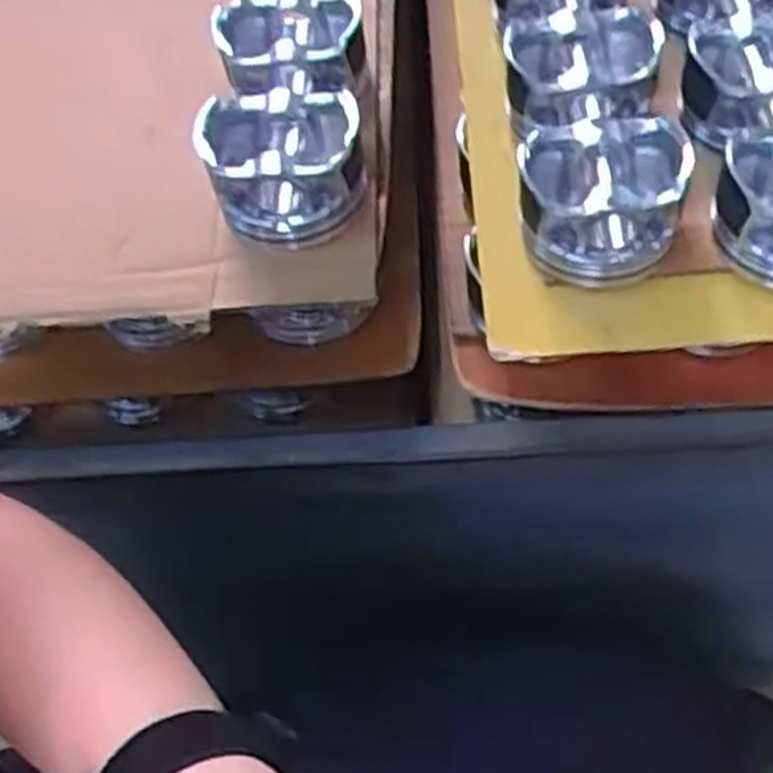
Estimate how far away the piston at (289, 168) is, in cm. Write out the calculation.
Opposite edges: (195, 151), (363, 151)
Real size ~ 9.1 cm
Size in the image = 363 - 195 = 168 px
Focal length ~ 990 px
Depth = focal length * real size / size in the image = 990 * 9.1 / 168 = 53.6 cm
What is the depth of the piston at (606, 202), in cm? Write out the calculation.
Opposite edges: (517, 168), (694, 168)
Real size ~ 9.1 cm
Size in the image = 694 - 517 = 177 px
Depth = focal length * real size / size in the image = 990 * 9.1 / 177 = 50.9 cm
